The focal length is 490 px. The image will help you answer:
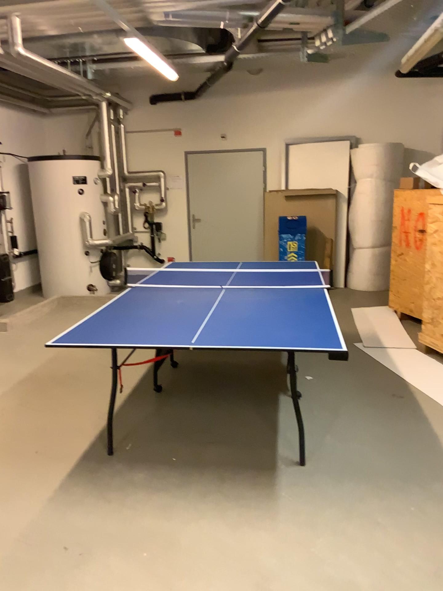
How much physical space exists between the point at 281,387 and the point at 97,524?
1.85m

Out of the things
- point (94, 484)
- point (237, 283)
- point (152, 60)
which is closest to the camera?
point (94, 484)

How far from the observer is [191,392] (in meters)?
3.70

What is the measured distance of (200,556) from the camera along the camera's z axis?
2064 millimetres

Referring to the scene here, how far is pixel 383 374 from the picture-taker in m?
3.94

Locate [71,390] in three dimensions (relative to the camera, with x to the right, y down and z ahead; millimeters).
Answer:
(-1151, 781, 3785)

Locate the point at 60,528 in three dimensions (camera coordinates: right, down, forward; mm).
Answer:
(-738, 1100, 2252)

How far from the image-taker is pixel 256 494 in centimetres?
246

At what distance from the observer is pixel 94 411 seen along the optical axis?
3.43 meters

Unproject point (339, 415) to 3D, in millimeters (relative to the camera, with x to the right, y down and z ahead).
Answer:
(786, 838, 3248)

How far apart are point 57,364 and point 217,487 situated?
7.62 ft

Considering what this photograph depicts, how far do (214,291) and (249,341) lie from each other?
116 centimetres

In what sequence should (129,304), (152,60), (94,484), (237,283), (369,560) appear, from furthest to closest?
1. (152,60)
2. (237,283)
3. (129,304)
4. (94,484)
5. (369,560)

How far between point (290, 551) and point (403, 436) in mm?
1218

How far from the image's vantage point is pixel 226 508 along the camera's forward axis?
7.75ft

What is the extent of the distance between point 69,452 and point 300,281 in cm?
197

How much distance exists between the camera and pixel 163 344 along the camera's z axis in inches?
94.3

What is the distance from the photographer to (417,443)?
288 centimetres

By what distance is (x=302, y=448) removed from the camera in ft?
8.93

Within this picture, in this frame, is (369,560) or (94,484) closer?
(369,560)

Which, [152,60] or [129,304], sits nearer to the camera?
[129,304]

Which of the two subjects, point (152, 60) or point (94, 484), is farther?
point (152, 60)

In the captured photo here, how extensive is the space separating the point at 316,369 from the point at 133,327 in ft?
6.37
